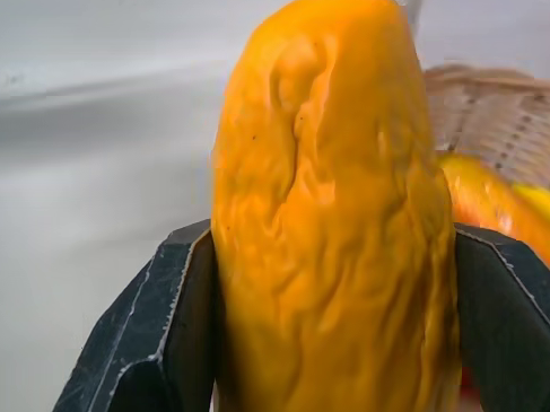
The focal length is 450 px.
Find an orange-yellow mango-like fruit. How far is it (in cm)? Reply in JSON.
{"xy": [328, 221], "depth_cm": 7.3}
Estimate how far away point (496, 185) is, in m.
0.26
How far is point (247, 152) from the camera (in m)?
0.08
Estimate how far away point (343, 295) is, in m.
0.07
